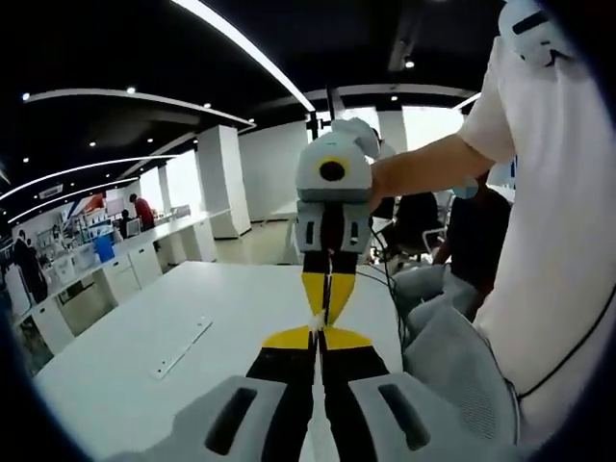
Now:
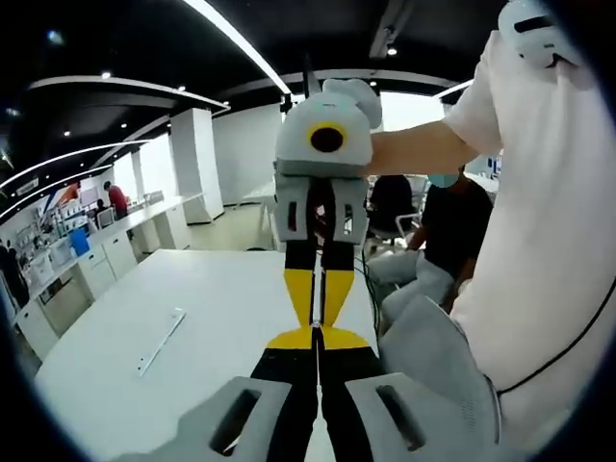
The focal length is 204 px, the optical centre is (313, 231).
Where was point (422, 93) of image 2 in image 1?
[441, 105]
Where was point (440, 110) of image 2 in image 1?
[461, 121]
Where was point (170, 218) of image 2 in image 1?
[197, 233]
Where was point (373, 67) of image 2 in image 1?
[393, 82]
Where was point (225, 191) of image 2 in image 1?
[252, 207]
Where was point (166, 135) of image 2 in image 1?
[192, 151]
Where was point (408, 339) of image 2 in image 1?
[432, 348]
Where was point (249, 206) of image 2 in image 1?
[276, 223]
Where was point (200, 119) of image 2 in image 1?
[226, 136]
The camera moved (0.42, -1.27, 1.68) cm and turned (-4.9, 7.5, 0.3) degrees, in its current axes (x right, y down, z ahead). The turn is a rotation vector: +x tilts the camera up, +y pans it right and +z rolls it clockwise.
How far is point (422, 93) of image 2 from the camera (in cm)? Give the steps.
Same point in image 1: (441, 105)
Lens distortion: too large to triangulate
Depth by eye ≈ 355.8 cm
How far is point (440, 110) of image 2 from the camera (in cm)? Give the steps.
Same point in image 1: (461, 121)
Lens distortion: too large to triangulate
Depth by eye ≈ 366.3 cm
